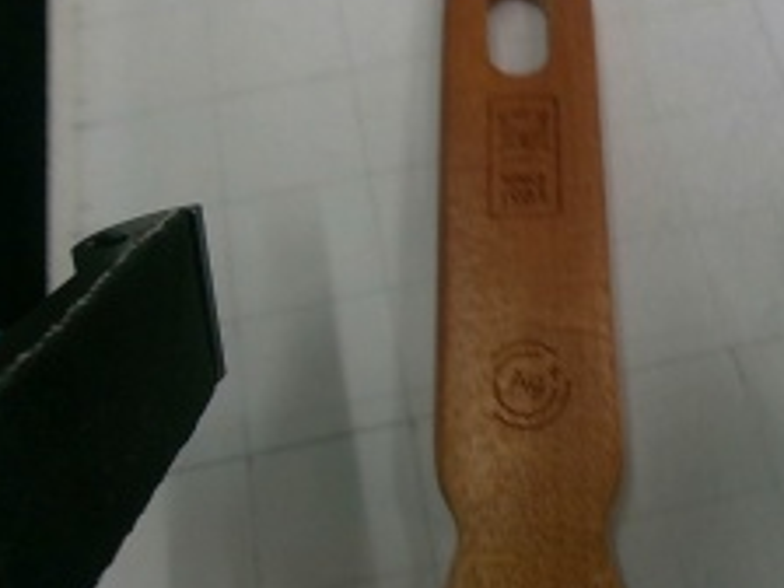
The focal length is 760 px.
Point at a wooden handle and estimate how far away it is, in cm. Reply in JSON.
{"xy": [526, 309], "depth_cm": 10.8}
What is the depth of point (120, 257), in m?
0.074
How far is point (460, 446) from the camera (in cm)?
10.2
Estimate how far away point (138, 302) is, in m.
0.075
